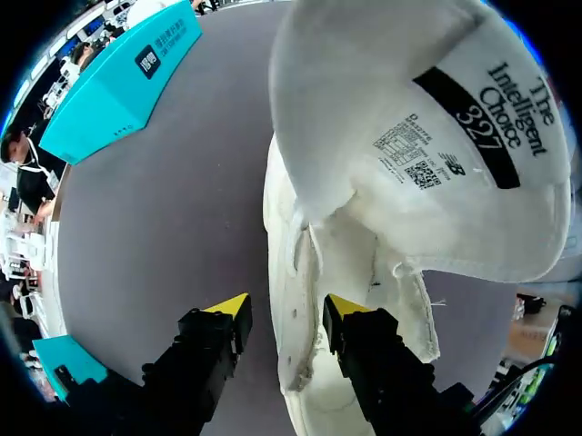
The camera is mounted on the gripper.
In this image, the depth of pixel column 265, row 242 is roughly 0.17 meters.
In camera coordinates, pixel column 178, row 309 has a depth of 0.16 meters.
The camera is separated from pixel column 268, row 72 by 0.22 meters.
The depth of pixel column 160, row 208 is 0.18 meters.
